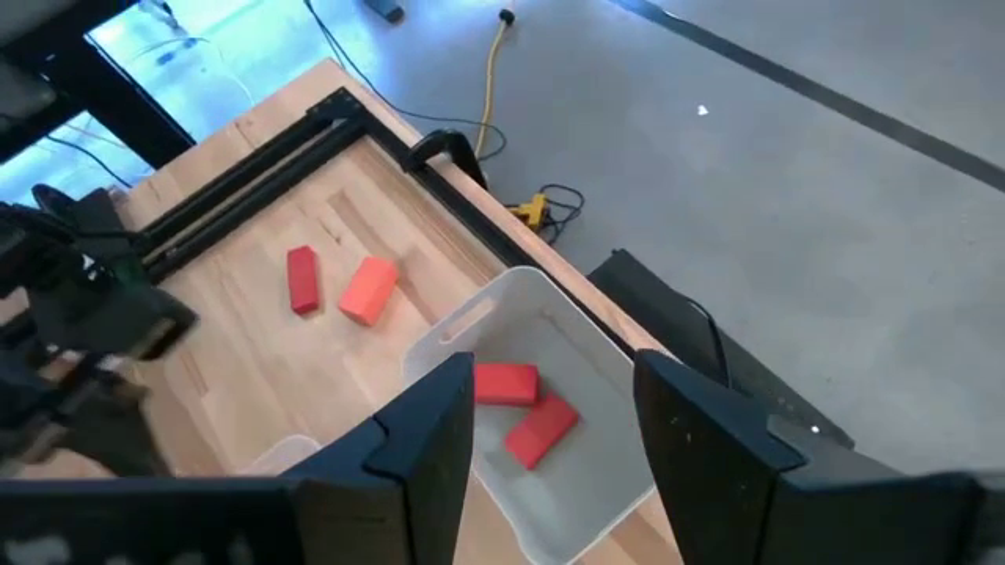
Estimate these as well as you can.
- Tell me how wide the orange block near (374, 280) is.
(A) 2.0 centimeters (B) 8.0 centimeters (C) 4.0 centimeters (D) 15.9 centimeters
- (C) 4.0 centimeters
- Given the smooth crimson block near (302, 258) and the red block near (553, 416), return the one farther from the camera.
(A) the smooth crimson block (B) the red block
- (A) the smooth crimson block
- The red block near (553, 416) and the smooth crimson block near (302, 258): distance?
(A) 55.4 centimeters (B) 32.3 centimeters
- (B) 32.3 centimeters
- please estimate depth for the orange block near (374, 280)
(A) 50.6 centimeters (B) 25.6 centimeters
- (A) 50.6 centimeters
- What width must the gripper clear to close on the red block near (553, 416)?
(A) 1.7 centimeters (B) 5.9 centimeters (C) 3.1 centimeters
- (C) 3.1 centimeters
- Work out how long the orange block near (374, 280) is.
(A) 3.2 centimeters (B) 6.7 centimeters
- (B) 6.7 centimeters
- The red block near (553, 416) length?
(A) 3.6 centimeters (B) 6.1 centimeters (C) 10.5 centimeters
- (B) 6.1 centimeters
